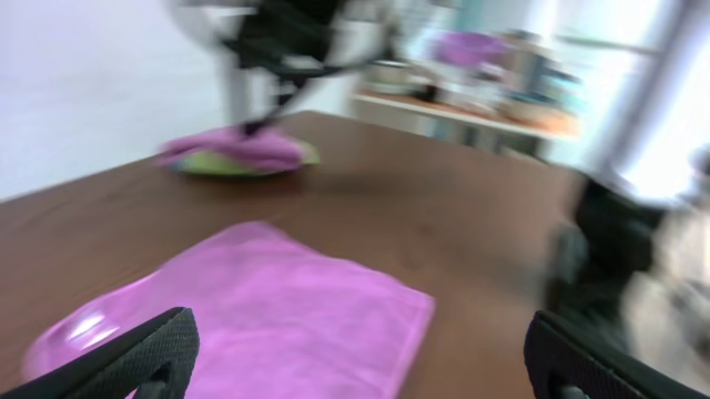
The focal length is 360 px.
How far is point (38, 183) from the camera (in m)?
0.56
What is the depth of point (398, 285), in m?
0.43
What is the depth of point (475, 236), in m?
0.56
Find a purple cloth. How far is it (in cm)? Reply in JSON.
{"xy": [267, 151], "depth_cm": 65.9}
